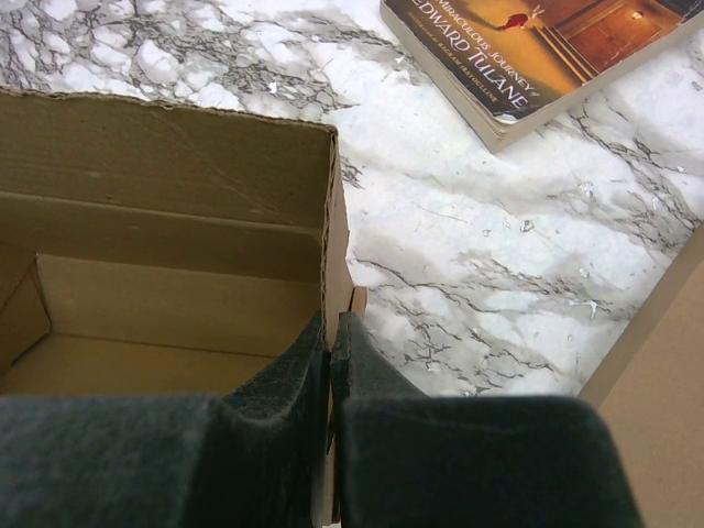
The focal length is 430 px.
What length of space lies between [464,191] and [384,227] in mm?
54

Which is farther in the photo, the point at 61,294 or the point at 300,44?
the point at 300,44

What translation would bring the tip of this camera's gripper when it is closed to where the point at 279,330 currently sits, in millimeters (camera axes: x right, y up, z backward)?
(-32, -16, -79)

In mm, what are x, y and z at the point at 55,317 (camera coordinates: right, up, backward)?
(-161, -28, -230)

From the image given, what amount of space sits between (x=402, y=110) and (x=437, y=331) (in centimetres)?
14.2

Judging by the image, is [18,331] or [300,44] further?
[300,44]

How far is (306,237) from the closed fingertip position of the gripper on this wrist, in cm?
3.5

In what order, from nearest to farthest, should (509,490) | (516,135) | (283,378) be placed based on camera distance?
(509,490), (283,378), (516,135)

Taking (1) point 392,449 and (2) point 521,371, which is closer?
(1) point 392,449

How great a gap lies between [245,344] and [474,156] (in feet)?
0.58

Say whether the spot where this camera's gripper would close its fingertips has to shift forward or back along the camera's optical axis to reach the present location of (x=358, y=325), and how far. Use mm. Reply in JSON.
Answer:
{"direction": "back", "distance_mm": 21}

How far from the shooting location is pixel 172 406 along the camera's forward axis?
0.111 feet

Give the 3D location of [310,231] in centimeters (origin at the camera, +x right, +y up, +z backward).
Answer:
(-1.6, 1.3, -15.9)

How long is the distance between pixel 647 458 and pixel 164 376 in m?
0.23

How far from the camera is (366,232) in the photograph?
258 millimetres

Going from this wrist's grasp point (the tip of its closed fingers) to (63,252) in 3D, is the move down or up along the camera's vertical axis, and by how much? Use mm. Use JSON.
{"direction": "up", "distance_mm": 25}

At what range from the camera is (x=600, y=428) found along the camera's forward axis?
0.110 feet

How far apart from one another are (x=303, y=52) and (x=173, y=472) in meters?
0.31

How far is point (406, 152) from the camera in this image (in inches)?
10.64

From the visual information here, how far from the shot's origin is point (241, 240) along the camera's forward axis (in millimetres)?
175

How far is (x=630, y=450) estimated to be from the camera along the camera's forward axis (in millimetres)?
194

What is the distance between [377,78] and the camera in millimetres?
285

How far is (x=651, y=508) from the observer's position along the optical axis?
18.7 centimetres

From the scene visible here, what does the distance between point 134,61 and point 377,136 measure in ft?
0.58

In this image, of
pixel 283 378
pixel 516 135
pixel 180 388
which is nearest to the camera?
pixel 283 378

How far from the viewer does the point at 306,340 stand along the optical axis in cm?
11.2

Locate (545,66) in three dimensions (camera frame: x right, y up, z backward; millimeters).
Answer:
(115, 121, -259)
